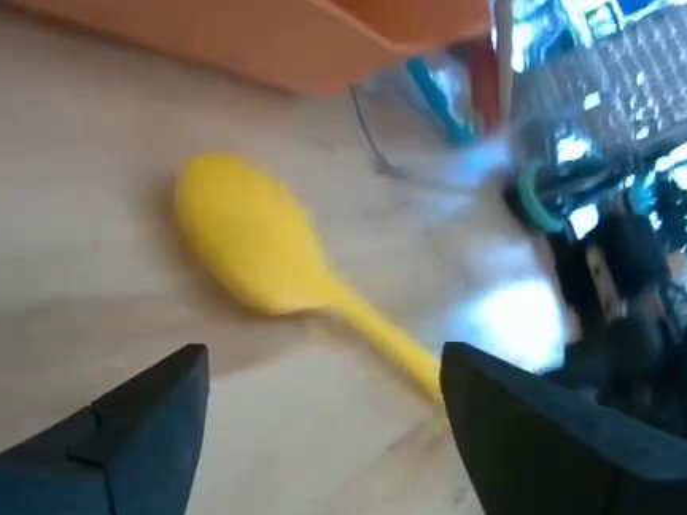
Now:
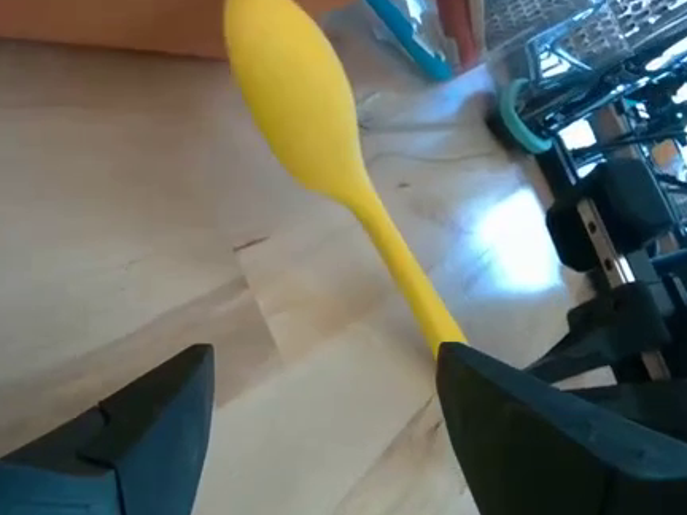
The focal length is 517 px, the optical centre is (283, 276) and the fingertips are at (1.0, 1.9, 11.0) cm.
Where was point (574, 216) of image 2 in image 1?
[581, 260]
